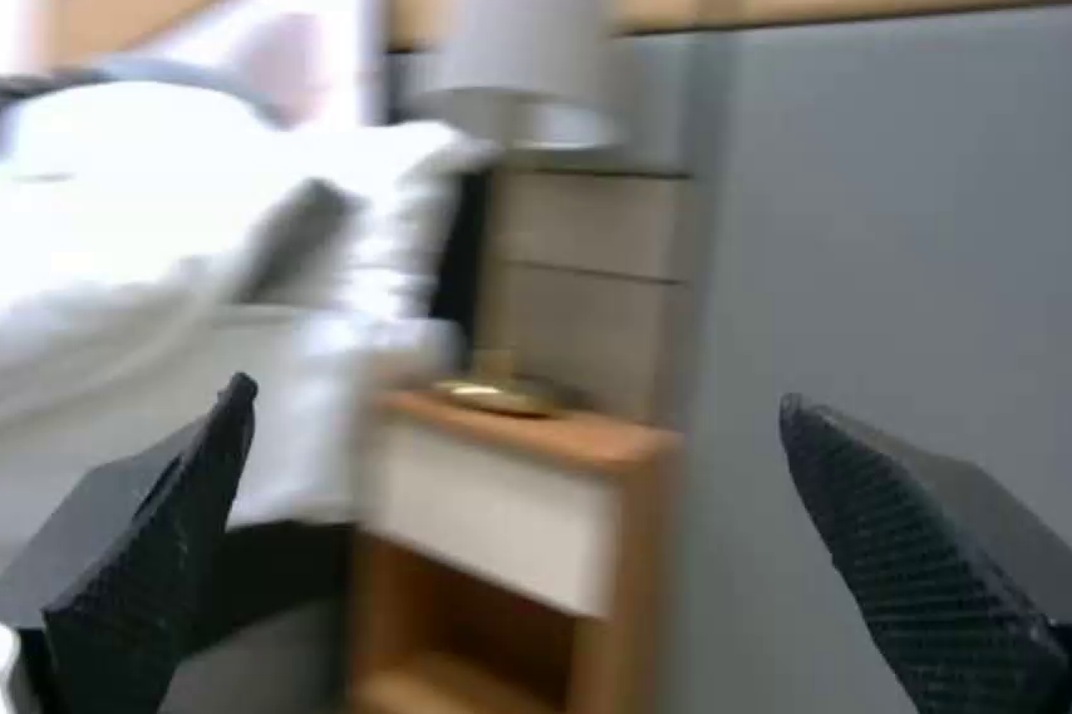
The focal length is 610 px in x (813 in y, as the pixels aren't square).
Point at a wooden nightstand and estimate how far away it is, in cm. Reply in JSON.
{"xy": [509, 559], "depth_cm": 82.1}
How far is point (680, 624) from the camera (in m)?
1.003
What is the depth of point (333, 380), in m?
0.850
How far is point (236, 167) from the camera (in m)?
0.739
